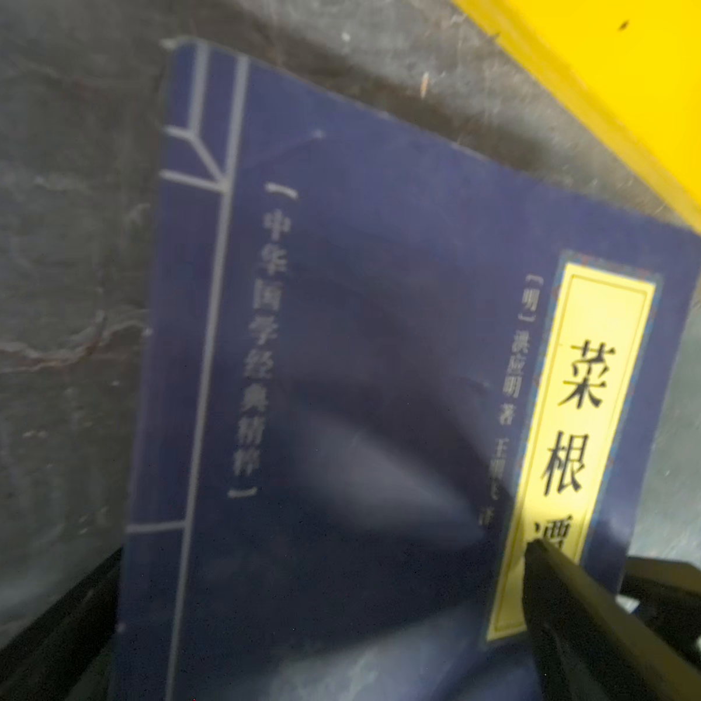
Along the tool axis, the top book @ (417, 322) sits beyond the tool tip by 9 millimeters.
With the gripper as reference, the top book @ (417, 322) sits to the right.
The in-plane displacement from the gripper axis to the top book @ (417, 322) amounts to 17 millimeters to the right and 56 millimeters up.
